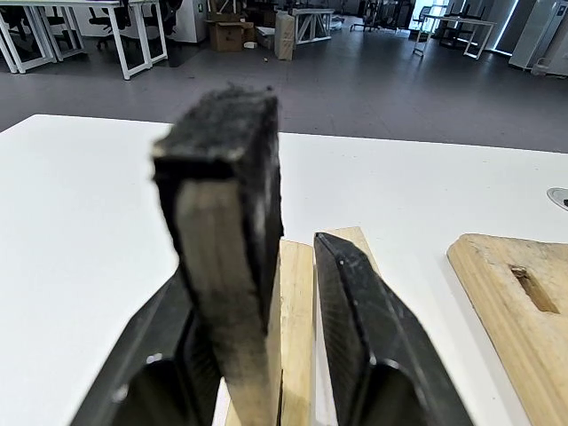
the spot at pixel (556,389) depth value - 130 mm
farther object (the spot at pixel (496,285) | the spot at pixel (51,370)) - the spot at pixel (496,285)
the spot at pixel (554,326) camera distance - 155 mm
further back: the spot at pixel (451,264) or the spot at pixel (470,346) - the spot at pixel (451,264)
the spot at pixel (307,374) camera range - 111 mm
